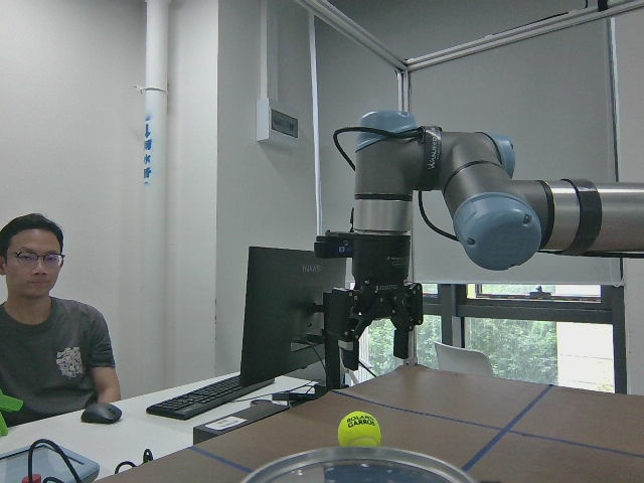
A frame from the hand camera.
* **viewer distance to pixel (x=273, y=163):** 283 centimeters
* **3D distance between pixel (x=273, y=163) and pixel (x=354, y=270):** 233 centimeters
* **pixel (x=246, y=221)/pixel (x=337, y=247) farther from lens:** pixel (x=246, y=221)
